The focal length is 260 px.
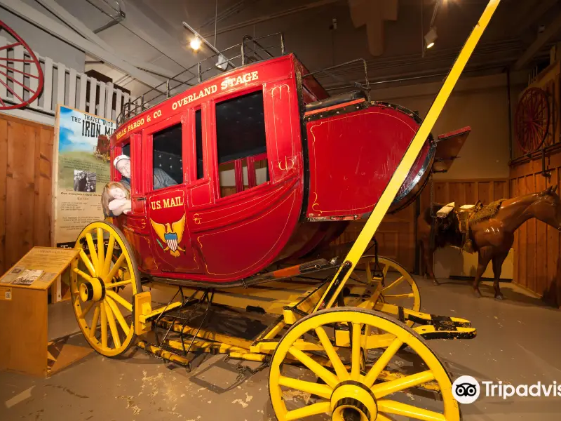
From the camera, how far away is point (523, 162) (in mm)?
3991

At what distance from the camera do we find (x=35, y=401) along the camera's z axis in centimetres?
181

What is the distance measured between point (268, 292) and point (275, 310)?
0.30m

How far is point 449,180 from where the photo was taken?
4756 millimetres

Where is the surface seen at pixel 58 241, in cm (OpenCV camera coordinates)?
(-295, 42, 370)

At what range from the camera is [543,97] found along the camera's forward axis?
11.4 ft

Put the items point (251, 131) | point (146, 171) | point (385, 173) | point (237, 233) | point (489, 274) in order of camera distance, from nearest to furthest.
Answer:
point (385, 173) < point (237, 233) < point (146, 171) < point (251, 131) < point (489, 274)

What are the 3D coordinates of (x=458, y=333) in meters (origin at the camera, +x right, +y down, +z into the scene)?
(0.97, 0.67, 1.40)

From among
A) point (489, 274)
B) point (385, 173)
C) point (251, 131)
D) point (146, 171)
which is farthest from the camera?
point (489, 274)

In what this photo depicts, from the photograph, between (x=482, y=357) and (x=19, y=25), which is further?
(x=19, y=25)

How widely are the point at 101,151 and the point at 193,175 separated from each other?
3.09 meters

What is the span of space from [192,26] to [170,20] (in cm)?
29

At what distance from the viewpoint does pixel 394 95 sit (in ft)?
16.8

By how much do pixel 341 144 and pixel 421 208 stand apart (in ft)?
13.4

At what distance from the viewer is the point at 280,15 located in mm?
3606

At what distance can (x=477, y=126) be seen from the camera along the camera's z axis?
183 inches

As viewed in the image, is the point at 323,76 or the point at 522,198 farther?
the point at 323,76

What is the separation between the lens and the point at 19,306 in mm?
2076

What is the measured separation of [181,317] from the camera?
2918mm

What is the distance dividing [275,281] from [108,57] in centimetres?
426

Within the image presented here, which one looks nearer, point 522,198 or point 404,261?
point 522,198

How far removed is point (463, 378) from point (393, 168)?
1060mm

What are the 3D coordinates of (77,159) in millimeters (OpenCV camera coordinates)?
(-2897, -731, 3961)
